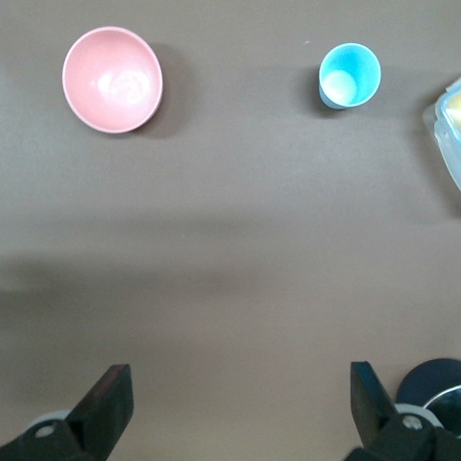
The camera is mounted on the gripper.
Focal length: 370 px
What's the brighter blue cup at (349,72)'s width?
0.084 meters

